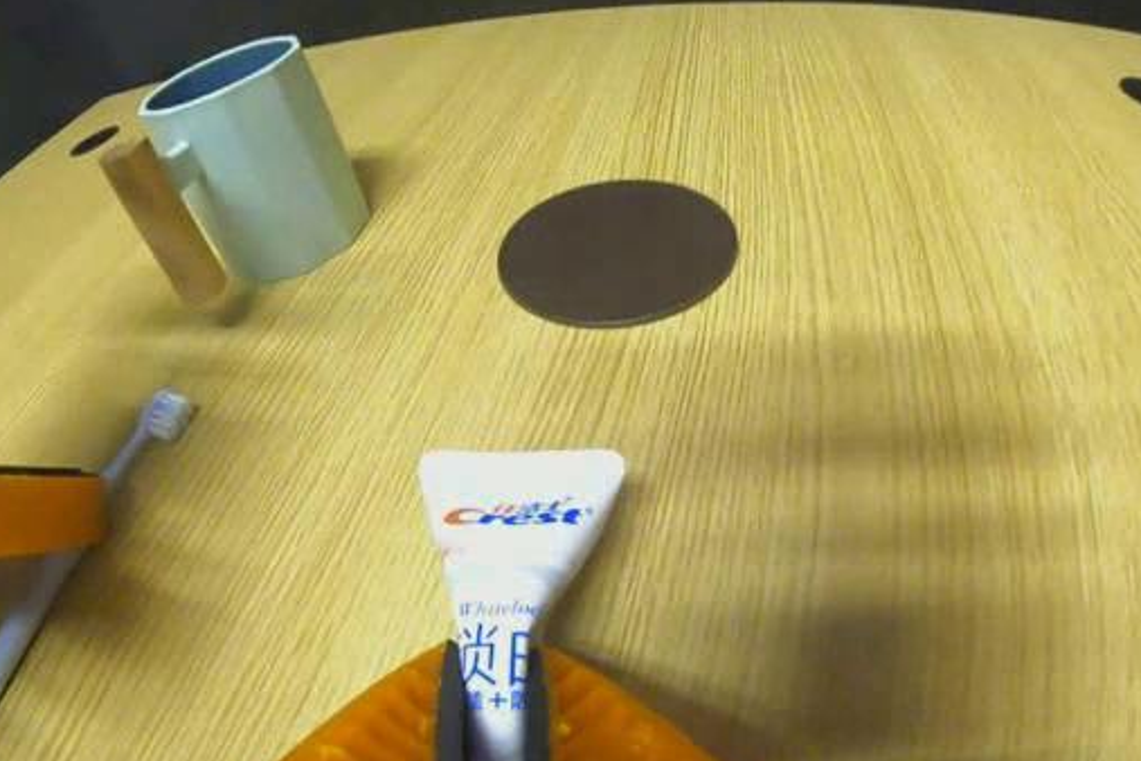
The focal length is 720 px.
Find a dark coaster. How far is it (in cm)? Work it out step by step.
Position in the image: (622, 248)
Edge pixels: (500, 253), (737, 253)
Apparent span = 737 - 500 = 237 px
Real span: about 8.7 cm
Depth = focal length * real span / apparent span = 720 * 8.7 / 237 = 26.4 cm
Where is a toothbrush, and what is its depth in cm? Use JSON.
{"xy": [172, 406], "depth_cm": 24.8}
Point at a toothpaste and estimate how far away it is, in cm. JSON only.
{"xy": [511, 503], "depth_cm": 17.2}
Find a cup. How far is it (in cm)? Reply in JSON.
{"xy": [241, 147], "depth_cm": 25.6}
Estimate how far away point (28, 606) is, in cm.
19.1
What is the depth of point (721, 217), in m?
0.257
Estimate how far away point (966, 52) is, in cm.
32.1
